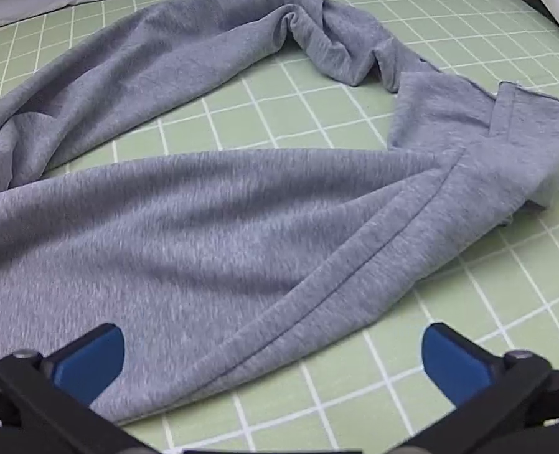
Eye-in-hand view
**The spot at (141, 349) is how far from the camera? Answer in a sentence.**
The camera depth at the spot at (141, 349) is 24.0cm.

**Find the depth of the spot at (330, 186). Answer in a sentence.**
From where the picture was taken, the spot at (330, 186) is about 29.2cm away.

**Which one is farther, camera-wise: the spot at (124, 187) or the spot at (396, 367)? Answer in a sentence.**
Of the two, the spot at (124, 187) and the spot at (396, 367), the farther is the spot at (124, 187).

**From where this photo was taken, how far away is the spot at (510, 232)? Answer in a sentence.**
From where the picture was taken, the spot at (510, 232) is about 28.8cm away.

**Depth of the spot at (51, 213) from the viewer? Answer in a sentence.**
The camera sees the spot at (51, 213) at a depth of 26.5cm.

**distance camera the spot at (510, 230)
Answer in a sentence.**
The spot at (510, 230) has a depth from the camera of 28.9cm.

